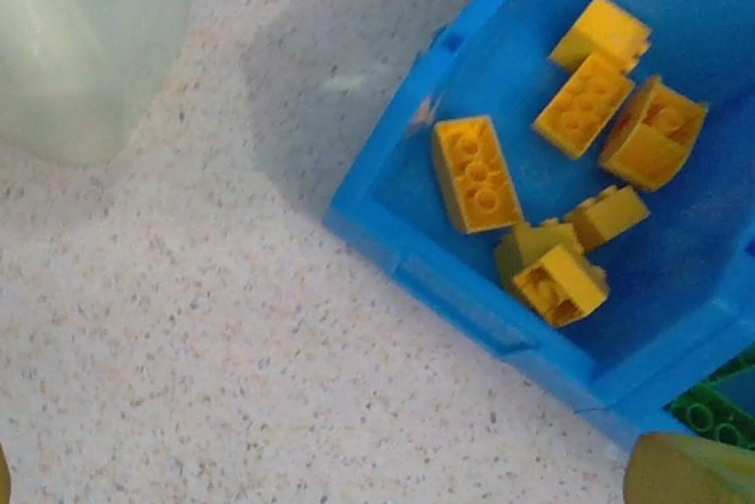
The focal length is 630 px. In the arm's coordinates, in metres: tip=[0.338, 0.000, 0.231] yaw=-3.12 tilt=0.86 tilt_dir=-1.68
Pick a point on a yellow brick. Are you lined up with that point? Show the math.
Yellow brick: at (477, 189)
Going straight down, the gripper lands at: (249, 478)
Error right in the image ≈ 0.116 m
Error up in the image ≈ 0.146 m
Image right, in the arm's axes = (cos(yaw), sin(yaw)) = (cos(-3.12), sin(-3.12)) = (-1.000, -0.022)
Image up, in the arm's axes = (-sin(yaw), cos(yaw)) = (0.022, -1.000)
Move = error right × image right + error up × image up = 0.116 × (-1.000, -0.022) + 0.146 × (0.022, -1.000) = (-0.113, -0.149) m
Target = tip + move = (0.338, 0.000) + (-0.113, -0.149) = (0.225, -0.149) m
Distance to move = √((-0.113)² + (-0.149)²) = 0.187 m
Lined up (within 0.02 m)? 0.187 ≥ 0.02, so no
